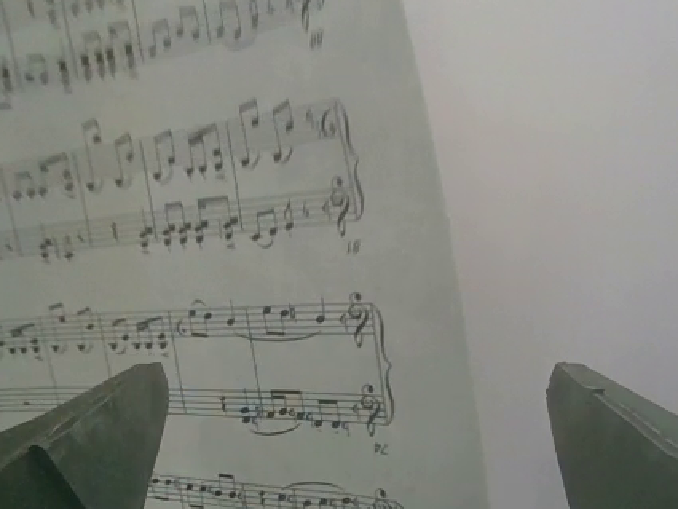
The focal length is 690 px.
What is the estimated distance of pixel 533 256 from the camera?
0.595 feet

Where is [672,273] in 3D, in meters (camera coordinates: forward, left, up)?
(0.174, -0.086, -0.005)

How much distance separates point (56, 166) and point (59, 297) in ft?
0.120

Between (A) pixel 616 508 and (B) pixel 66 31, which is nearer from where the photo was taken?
(A) pixel 616 508

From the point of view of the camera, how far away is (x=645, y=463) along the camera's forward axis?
0.095m

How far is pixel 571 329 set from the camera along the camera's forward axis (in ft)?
0.596

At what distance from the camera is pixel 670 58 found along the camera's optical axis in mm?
168

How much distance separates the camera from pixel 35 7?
0.184 meters

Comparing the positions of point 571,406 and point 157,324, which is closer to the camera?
point 571,406

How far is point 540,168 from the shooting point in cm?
17.8

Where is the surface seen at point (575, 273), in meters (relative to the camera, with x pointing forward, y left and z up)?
(0.179, -0.062, -0.005)

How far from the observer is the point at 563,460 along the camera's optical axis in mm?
134

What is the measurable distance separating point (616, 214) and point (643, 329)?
31 mm

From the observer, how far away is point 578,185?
176mm

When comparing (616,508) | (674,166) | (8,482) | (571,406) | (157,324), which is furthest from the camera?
(157,324)

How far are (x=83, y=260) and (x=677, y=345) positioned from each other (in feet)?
0.530

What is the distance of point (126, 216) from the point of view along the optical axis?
0.190m

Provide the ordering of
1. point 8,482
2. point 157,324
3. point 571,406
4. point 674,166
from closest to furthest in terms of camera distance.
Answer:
point 8,482
point 571,406
point 674,166
point 157,324

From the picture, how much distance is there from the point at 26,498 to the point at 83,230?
11.5 cm

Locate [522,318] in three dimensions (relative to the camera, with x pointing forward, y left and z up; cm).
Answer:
(18.4, -5.0, -1.7)

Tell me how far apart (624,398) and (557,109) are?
0.287 ft

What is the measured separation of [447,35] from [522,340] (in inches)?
3.24

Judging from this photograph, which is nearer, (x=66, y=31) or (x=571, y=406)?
(x=571, y=406)
